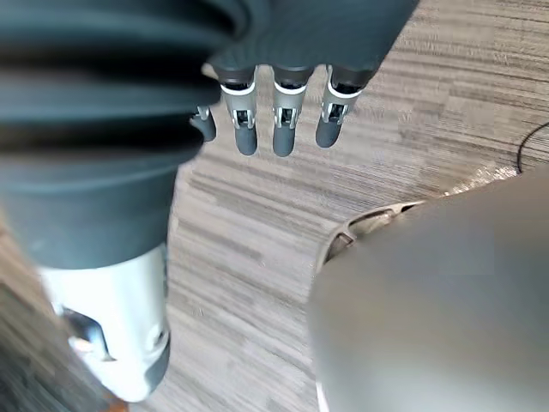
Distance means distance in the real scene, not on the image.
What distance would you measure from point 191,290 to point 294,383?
38.5cm

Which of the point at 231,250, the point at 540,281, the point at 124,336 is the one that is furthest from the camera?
the point at 231,250

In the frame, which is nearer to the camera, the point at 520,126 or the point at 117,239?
the point at 117,239

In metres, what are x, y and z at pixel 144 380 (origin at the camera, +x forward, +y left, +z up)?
(0.081, 0.039, -0.051)

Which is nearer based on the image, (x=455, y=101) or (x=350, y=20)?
(x=350, y=20)

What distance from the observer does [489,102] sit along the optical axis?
540mm

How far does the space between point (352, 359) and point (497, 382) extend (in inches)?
2.44

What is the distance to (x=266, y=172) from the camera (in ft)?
2.396

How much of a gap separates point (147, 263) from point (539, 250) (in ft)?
0.474

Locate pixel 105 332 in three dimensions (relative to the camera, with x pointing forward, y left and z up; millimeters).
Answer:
(68, 43, -31)

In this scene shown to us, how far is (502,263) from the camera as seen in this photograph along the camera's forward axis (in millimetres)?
111

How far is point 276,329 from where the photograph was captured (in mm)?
682

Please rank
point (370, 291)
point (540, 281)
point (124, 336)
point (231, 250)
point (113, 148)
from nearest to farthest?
1. point (113, 148)
2. point (124, 336)
3. point (540, 281)
4. point (370, 291)
5. point (231, 250)

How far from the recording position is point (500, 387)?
0.291ft

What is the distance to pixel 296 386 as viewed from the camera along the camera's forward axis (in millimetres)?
649

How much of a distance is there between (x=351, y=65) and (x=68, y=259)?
91mm

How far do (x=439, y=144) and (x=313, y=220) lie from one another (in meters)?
0.324

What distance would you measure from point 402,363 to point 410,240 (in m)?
0.076

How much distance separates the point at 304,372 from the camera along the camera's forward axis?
2.109ft

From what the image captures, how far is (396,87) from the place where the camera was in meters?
0.613

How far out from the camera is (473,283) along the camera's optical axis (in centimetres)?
11.5

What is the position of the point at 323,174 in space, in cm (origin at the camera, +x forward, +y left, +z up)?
(66.5, -14.4, 10.6)

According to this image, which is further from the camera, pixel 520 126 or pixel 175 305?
pixel 175 305
